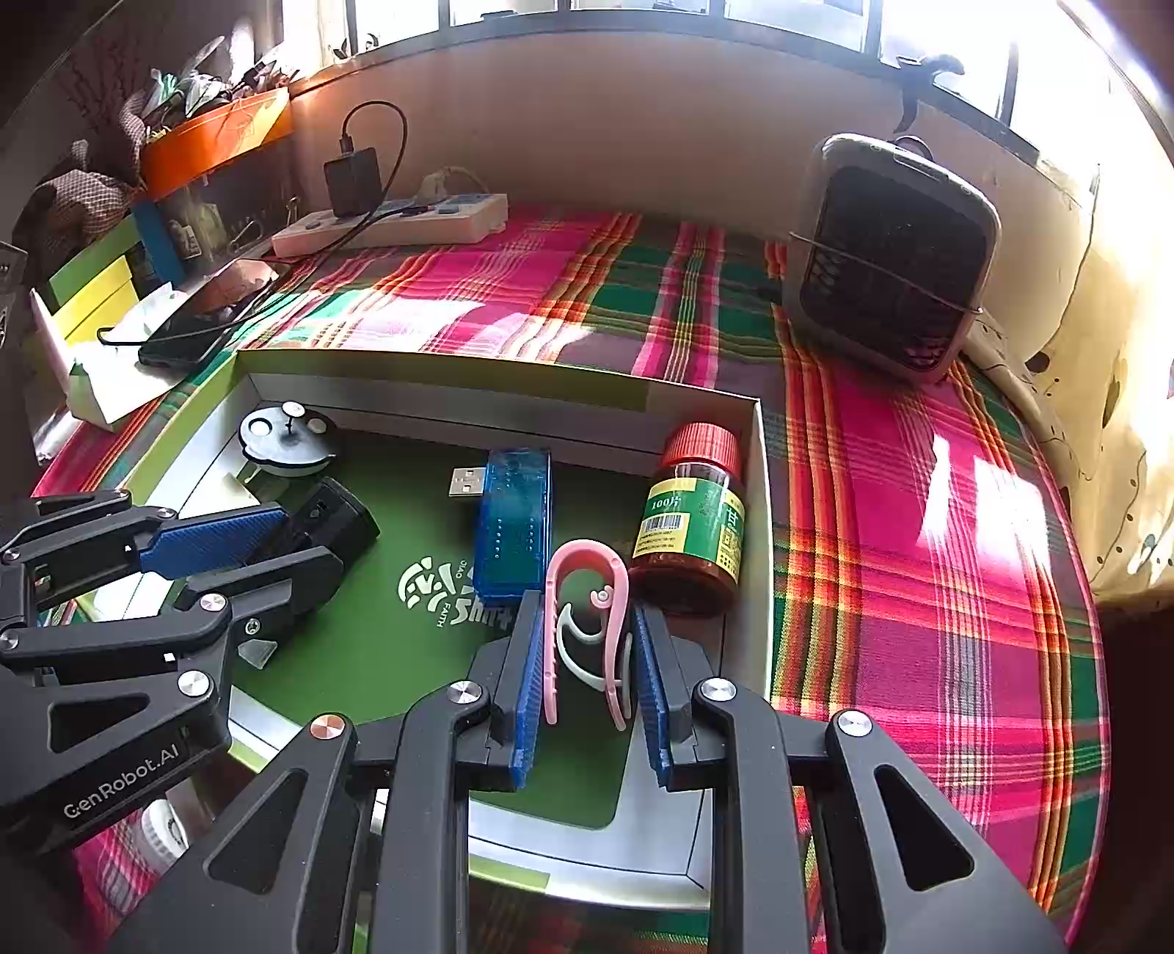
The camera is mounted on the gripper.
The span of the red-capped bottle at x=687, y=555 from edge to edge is 2.9 cm.
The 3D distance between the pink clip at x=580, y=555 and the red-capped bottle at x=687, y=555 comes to 3.0 cm.
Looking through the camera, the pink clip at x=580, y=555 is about 12.4 cm away.
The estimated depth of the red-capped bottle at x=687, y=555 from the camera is 11.3 cm.
